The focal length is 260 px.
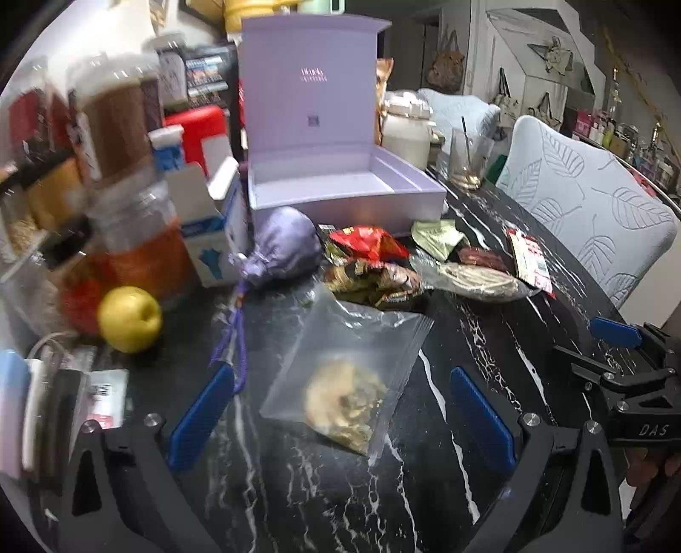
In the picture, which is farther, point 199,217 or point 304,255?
point 304,255

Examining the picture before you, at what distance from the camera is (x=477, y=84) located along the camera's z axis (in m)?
1.294

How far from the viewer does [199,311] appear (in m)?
0.205

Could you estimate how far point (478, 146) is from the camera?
0.373 metres

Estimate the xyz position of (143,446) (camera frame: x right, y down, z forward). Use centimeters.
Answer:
(-5.5, 4.4, 4.7)

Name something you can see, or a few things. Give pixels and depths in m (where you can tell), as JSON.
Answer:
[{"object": "red snack bag", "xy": [366, 243], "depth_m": 0.228}, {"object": "purple satin pouch", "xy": [285, 247], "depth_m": 0.214}, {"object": "yellow-green apple", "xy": [130, 319], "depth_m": 0.144}, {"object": "green packet", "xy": [434, 234], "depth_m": 0.281}, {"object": "blue-white carton", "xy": [217, 226], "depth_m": 0.188}, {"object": "open lilac box", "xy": [341, 192]}]

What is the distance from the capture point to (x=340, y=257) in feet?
0.728

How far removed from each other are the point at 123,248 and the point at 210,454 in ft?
0.532

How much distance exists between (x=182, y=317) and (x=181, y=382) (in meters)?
0.065

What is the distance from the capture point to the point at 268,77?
0.291 metres

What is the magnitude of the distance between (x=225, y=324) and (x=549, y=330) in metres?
0.304

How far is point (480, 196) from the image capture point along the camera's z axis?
16.40 inches

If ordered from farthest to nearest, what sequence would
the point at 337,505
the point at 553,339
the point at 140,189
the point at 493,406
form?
the point at 553,339
the point at 140,189
the point at 337,505
the point at 493,406

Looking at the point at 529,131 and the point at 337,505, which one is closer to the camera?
the point at 337,505

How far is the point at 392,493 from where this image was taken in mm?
113

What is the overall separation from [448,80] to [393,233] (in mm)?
2228

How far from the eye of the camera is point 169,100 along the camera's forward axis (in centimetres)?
18.8

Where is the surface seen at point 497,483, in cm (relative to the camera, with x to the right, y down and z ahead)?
(10.1, 12.6, 10.9)
